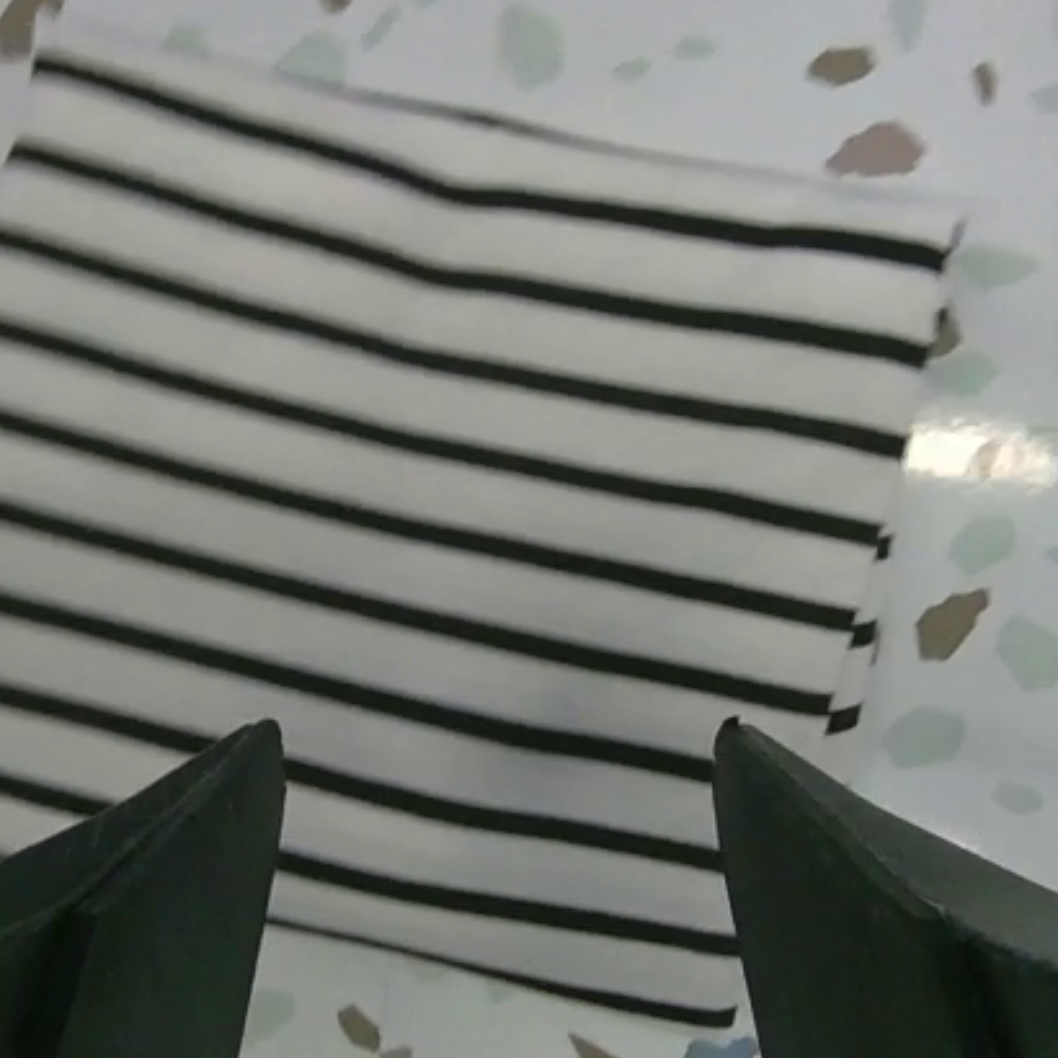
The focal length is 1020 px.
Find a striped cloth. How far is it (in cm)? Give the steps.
Position in the image: (442, 442)
Endpoints: (312, 931), (478, 120)
Size in pixels = sqrt((478 - 312)^2 + (931 - 120)^2) = 828 px
True size ≈ 20.0 cm
Depth = focal length * true size / size in pixels = 1020 * 20.0 / 828 = 24.6 cm
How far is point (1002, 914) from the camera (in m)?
0.08
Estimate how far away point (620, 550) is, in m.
0.24
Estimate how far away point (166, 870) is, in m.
0.10
